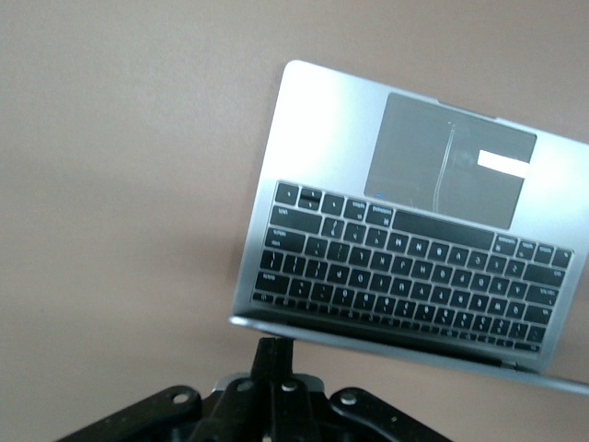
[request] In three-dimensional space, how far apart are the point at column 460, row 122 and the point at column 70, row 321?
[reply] They're about 35.8cm apart.
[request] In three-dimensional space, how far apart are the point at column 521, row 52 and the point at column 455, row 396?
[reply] They're about 30.9cm apart.
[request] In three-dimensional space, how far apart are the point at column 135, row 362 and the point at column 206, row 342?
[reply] They're about 6.1cm apart.
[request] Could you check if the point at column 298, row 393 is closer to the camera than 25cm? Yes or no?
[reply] Yes.
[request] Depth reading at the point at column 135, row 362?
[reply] 29.8cm.
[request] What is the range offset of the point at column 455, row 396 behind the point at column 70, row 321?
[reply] Around 4.7cm deeper.
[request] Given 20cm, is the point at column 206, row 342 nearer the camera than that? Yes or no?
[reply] No.
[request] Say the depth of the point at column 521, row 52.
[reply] 29.2cm, roughly.
